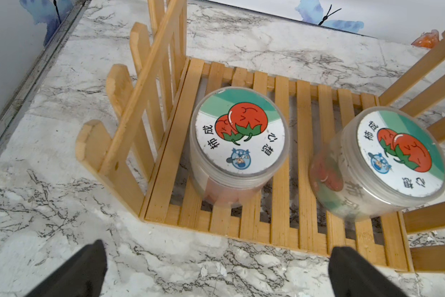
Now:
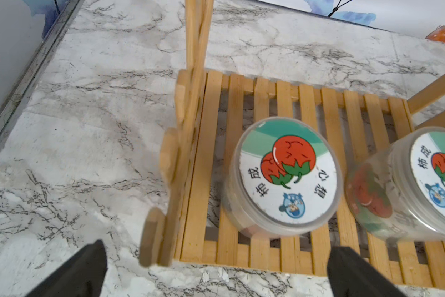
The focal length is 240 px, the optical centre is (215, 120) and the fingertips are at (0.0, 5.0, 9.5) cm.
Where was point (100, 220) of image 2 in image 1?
[100, 218]
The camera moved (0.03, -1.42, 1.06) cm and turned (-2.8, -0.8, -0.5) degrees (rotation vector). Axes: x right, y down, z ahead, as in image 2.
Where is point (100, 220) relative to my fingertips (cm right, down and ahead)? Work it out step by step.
In image 1: (100, 218)
Lens distortion: small
Corrected for the turn = (100, 218) rotated by (2.8, 0.8, 0.5) degrees = (105, 203)
Parallax in y = 203 - 220 = -17 px
Pixels from centre = 203 - 120 = 83 px
Depth = (focal length * move down - pixels from centre * move ahead) / parallax = (240 * (-1.42) - 83 * 1.06) / (-17) = (-340.8 - 87.98) / (-17) = -428.78 / (-17) = 25.2 cm
Right of the camera: about -12.1 cm
Down from the camera: about 9.8 cm
Offset = (right, down, depth) - fingertips = (-12.1, 9.8, 25.2) - (0.0, 5.0, 9.5) = (-12.1, 4.8, 15.7) cm
Between the fingers? no
